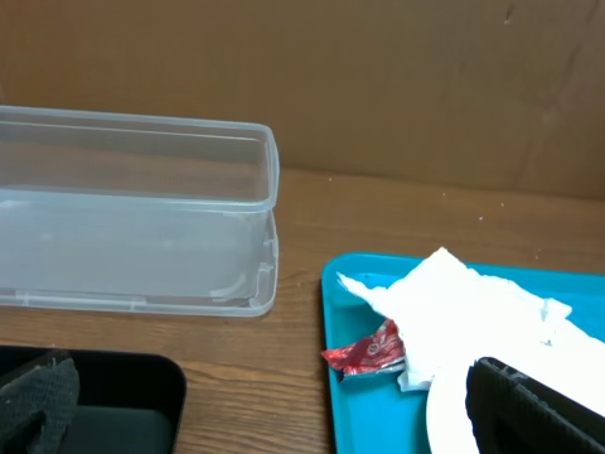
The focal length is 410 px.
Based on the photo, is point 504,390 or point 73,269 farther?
point 73,269

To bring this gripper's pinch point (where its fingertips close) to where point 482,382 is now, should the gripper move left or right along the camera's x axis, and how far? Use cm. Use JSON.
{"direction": "right", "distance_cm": 4.7}

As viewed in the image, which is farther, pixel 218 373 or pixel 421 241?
pixel 421 241

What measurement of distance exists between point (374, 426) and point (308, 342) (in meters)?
0.081

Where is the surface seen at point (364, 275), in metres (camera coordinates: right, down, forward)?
(0.060, 0.047, 0.403)

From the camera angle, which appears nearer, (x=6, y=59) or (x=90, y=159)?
(x=90, y=159)

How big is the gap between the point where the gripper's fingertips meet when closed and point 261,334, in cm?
23.5

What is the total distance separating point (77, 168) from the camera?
0.449 m

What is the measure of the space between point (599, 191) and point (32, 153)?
2.536 feet

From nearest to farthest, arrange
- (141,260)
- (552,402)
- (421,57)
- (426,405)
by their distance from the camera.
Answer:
(552,402)
(426,405)
(141,260)
(421,57)

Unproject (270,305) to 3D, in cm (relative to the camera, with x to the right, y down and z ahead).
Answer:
(-2.8, 6.7, 34.5)

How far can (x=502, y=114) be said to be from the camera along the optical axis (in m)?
0.578

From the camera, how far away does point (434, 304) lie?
0.354 metres

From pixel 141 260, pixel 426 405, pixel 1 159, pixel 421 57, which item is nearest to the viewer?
pixel 426 405

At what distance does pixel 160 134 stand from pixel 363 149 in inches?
11.93

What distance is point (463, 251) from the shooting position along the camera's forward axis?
1.544ft

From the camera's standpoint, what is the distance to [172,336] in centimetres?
30.9

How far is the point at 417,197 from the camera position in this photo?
0.581 metres

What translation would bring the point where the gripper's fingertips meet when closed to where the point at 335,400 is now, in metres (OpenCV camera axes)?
(0.028, 0.076, 0.165)

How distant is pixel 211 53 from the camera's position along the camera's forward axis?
1.800 ft

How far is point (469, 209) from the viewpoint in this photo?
0.563 metres

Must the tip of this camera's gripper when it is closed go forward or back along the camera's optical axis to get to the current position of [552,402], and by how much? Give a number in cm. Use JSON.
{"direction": "back", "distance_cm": 2.1}

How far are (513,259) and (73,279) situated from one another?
1.456ft

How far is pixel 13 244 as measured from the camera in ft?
0.966

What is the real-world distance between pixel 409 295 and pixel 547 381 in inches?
4.63

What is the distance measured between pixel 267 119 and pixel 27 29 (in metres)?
0.357

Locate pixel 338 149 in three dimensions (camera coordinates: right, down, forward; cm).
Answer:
(5.2, -11.5, 61.3)
